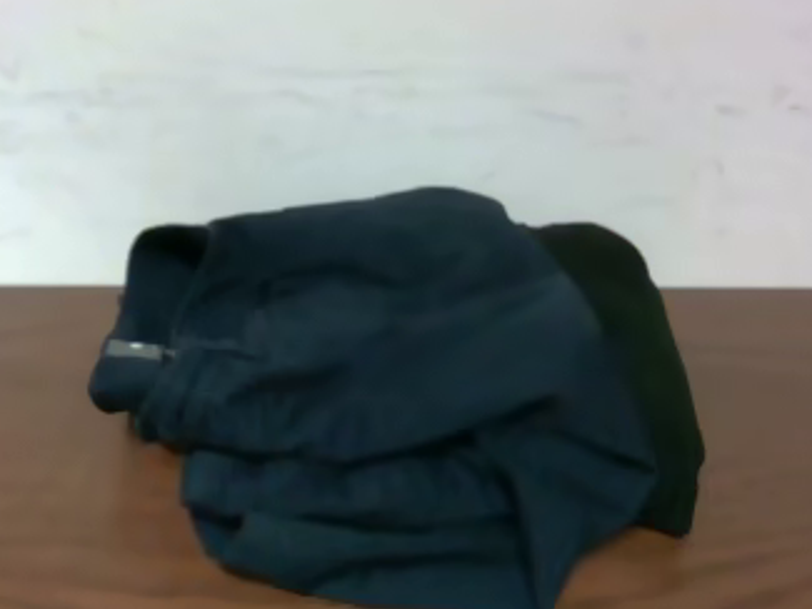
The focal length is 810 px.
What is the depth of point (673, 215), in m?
0.58
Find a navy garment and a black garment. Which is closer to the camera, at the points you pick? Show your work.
Navy garment: pixel (358, 353), depth ~ 39.4 cm
Black garment: pixel (590, 250), depth ~ 52.8 cm
Compare the depths: 39.4 < 52.8
Answer: navy garment
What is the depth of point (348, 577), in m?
0.35
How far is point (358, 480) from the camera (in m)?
0.36
